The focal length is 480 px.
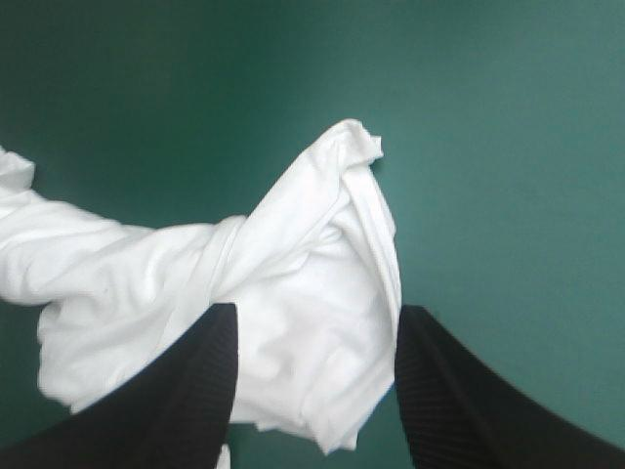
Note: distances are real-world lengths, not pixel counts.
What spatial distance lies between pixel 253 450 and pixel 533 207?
0.789 feet

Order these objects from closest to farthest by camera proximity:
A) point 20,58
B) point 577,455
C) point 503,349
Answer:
point 577,455 < point 503,349 < point 20,58

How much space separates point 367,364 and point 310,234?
0.093m

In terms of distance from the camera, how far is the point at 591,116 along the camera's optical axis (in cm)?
32.2

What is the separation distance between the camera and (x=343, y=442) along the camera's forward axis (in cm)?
30.5

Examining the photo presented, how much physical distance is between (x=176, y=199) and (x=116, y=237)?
0.166 ft

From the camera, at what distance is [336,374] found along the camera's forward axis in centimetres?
31.1

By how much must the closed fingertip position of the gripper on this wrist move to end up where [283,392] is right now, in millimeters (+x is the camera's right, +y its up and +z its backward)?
(-19, -83, -188)

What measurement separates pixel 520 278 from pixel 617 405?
90mm

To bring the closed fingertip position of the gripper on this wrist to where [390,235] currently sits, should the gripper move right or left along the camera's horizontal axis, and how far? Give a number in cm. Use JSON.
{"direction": "right", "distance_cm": 5.1}

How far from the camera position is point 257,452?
313 mm

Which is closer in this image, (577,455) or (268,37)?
(577,455)

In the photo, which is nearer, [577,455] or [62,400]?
[577,455]

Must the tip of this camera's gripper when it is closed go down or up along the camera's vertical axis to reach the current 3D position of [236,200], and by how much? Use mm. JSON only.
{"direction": "up", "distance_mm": 40}

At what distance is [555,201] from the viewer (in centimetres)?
31.6

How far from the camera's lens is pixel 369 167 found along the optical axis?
33.3 cm

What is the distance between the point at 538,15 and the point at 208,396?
0.350m

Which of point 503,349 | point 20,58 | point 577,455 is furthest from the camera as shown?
point 20,58

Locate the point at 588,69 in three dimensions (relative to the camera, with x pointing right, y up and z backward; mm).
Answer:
(187, 96, -328)

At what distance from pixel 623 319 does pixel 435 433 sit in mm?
268

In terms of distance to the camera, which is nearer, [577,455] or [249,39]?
[577,455]

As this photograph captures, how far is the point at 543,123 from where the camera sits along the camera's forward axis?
0.326m

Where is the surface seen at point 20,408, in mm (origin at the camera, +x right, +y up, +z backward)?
(-201, -136, -336)

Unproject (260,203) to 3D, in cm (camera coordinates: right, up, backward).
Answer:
(-3.6, 0.6, -33.6)

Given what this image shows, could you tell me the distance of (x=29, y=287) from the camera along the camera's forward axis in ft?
1.101

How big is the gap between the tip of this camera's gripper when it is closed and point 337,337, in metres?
0.200

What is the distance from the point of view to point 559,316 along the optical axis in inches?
11.93
